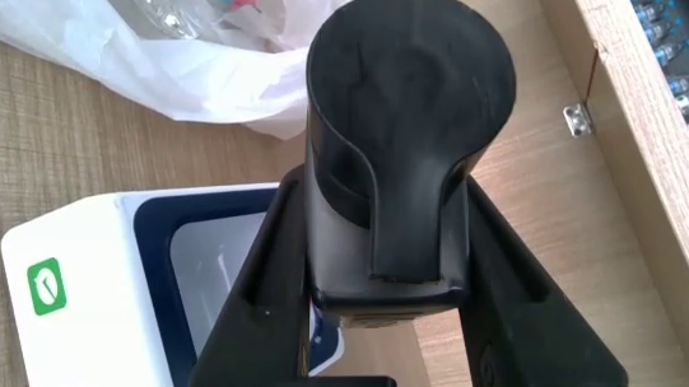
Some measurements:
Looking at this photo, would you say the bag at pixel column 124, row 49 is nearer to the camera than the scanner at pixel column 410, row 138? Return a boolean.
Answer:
false
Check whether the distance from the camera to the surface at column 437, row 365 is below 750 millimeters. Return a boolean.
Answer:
true
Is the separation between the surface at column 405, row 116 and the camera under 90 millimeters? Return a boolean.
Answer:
true
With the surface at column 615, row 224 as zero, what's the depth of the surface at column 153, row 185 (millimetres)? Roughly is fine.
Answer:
around -152 millimeters
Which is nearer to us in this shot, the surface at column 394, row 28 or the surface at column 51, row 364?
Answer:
the surface at column 394, row 28
